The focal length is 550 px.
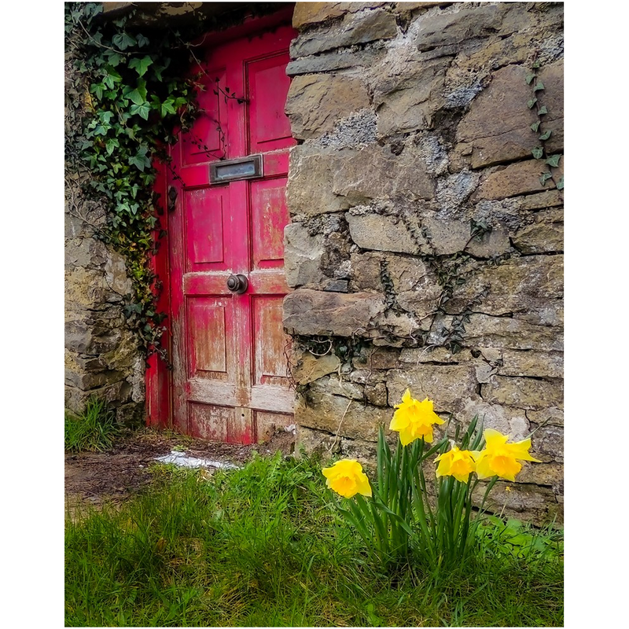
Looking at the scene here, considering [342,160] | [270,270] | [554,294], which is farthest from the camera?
[270,270]

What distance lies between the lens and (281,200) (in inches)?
118

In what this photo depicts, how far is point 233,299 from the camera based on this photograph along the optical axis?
10.5 feet

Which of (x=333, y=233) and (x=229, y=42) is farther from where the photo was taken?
(x=229, y=42)

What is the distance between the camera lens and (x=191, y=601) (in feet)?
5.53

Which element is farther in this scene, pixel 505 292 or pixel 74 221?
pixel 74 221

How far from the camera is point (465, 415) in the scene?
214 cm

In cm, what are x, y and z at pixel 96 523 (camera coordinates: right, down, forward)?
(-78, 75, 198)

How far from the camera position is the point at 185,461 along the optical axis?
294 centimetres

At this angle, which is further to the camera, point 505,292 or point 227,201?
point 227,201

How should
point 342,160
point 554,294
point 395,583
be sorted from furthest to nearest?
point 342,160, point 554,294, point 395,583

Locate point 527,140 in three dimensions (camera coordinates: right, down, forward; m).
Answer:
(0.77, -0.63, 1.99)

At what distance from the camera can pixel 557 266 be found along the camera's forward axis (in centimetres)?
197

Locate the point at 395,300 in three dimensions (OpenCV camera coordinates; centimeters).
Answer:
(33, -6, 226)

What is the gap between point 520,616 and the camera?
1546 mm

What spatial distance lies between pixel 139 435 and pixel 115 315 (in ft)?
2.42

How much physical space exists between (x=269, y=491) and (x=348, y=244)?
109cm

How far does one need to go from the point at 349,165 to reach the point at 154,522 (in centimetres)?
160

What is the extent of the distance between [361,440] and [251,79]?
2061 mm

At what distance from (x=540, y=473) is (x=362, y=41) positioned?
72.9 inches

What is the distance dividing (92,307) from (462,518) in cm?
238

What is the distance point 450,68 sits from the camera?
215cm

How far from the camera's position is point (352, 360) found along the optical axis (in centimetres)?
238
